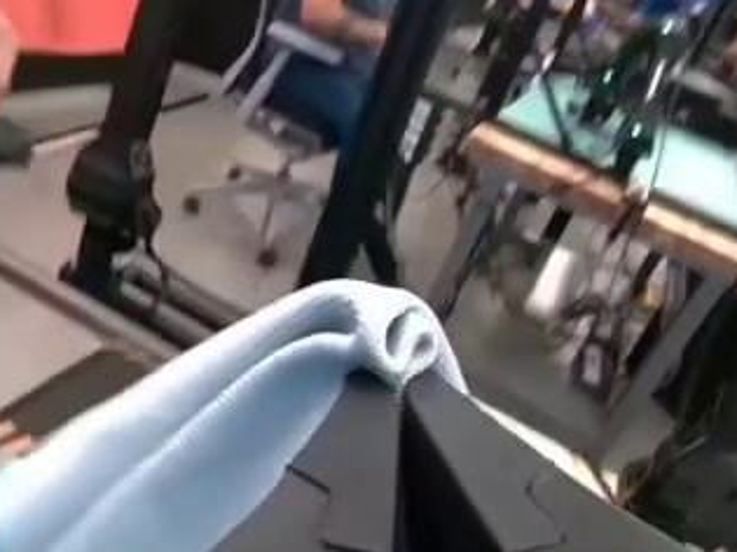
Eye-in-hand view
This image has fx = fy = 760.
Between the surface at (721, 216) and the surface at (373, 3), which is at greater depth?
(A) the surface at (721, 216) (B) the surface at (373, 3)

B

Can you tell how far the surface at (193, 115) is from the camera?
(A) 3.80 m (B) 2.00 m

A

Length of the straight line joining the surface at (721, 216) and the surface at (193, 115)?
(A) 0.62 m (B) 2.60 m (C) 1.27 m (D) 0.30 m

B

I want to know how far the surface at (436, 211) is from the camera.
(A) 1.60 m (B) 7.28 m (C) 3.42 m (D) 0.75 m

C

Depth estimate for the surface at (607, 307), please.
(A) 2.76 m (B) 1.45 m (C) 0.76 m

A

